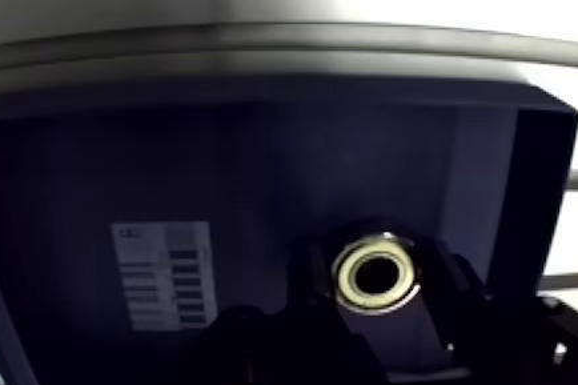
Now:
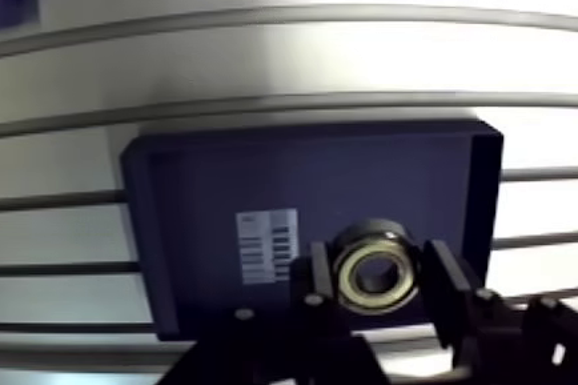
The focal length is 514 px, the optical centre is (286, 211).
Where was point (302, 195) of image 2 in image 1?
[218, 198]
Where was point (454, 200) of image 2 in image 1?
[479, 218]
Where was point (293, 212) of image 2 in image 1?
[204, 227]
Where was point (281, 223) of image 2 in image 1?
[185, 243]
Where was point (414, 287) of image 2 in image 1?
on the gripper
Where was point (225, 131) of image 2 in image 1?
[87, 86]
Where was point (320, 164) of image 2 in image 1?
[247, 147]
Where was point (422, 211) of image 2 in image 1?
[424, 233]
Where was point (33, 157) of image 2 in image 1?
out of view
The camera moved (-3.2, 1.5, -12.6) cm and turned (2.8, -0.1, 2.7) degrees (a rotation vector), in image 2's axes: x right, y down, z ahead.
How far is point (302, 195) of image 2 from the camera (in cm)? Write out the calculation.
Match in image 1: (218, 198)
Lens distortion: small
Without the rotation = (218, 198) rotated by (-2.8, 0.1, -2.7) degrees = (219, 226)
Disparity in x = 219 - 302 = -83 px
Pixels from centre = 219 - 286 = -67 px
Depth = (focal length × move right - pixels from centre × move ahead) / disparity = (514 × (-3.2) - (-67) × (-12.6)) / (-83) = (-1644.8 - 844.2) / (-83) = -2489 / (-83) = 30.0 cm
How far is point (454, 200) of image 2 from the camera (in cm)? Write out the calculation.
Match in image 1: (479, 218)
Lens distortion: too large to triangulate
Estimated depth ≈ 30.5 cm
